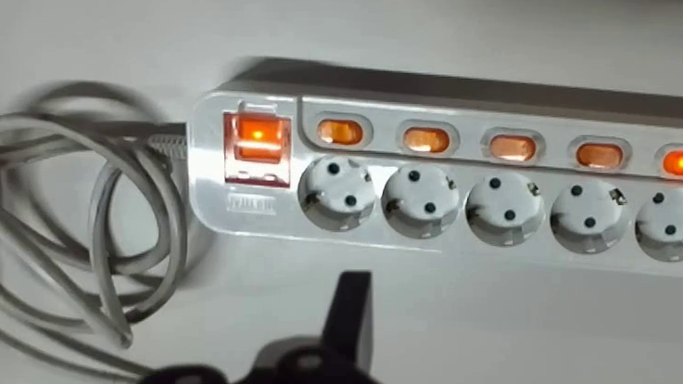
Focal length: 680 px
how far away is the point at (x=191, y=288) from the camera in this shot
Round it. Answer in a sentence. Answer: The point at (x=191, y=288) sits 40 centimetres from the camera.
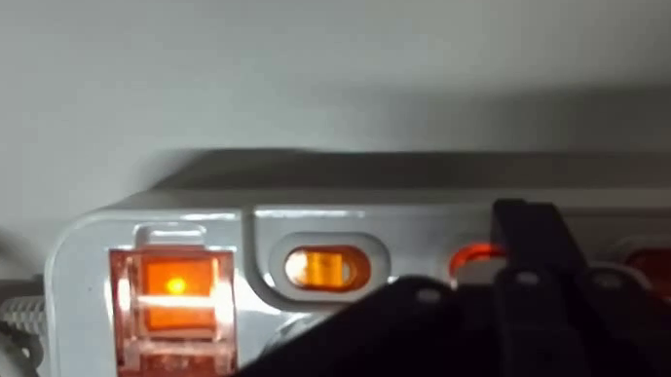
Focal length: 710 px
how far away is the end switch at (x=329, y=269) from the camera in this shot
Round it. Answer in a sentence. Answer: The end switch at (x=329, y=269) sits 17 centimetres from the camera.
